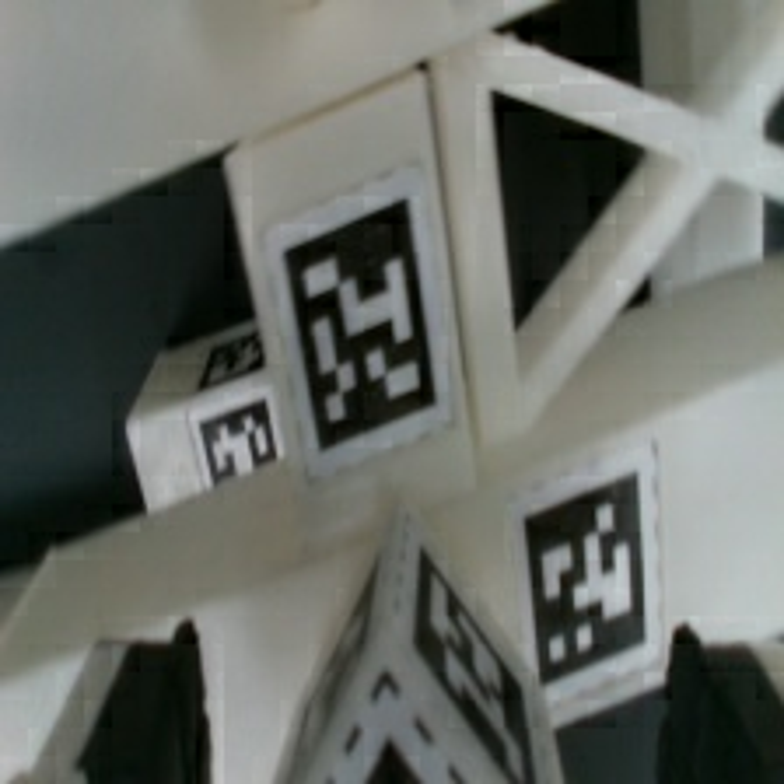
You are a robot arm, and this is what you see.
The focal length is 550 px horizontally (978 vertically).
How far is the block at pixel x=421, y=684 from the black-and-white square tag at pixel x=362, y=313? In cm, please. Answer: 3.7 cm
the black-and-white square tag at pixel x=362, y=313 how wide
In cm, please. Answer: 2.5 cm
What's the camera's distance to the block at pixel x=421, y=684? In cm, please. Answer: 6.2 cm
